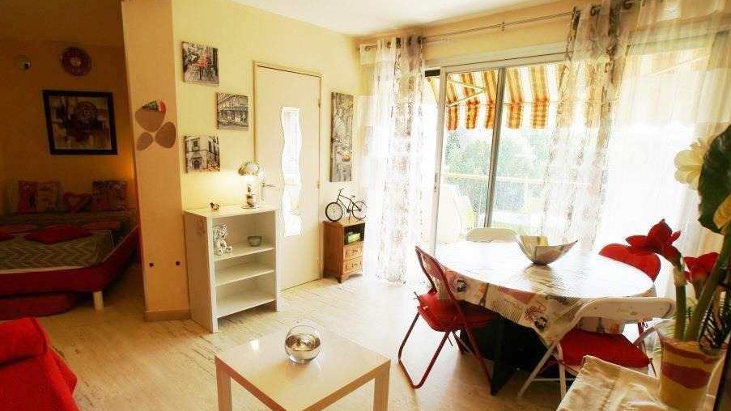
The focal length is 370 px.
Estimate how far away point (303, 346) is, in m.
1.63
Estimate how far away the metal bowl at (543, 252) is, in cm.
201.5
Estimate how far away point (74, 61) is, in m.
4.30
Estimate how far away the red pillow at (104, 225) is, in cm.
412.6
